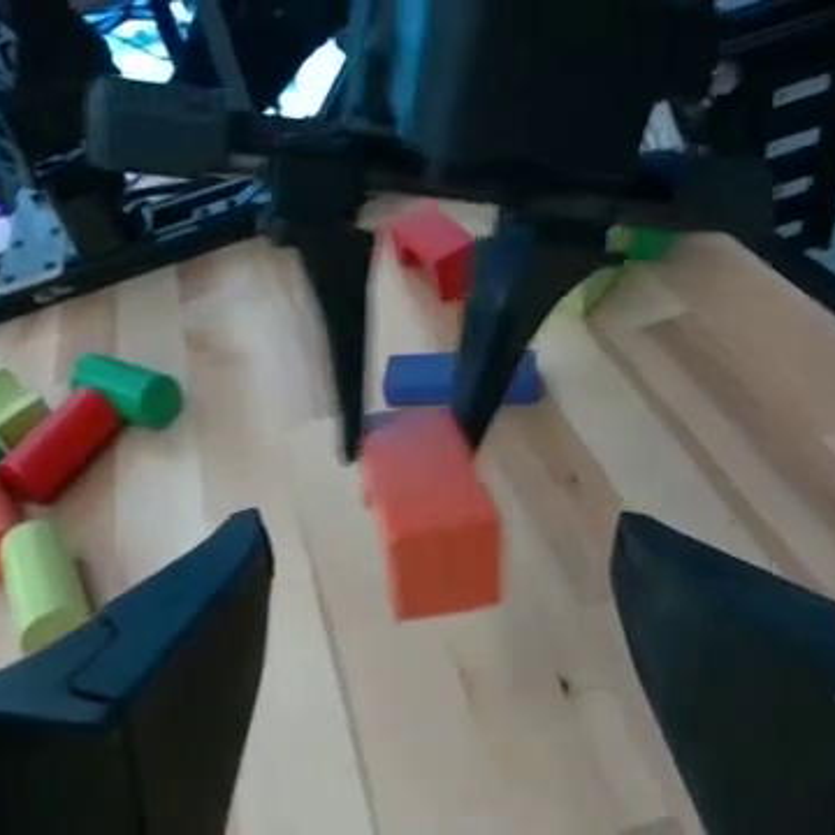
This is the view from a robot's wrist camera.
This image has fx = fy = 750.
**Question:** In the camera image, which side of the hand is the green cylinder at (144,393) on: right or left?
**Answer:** Left.

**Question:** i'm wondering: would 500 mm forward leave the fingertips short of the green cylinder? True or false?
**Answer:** False.

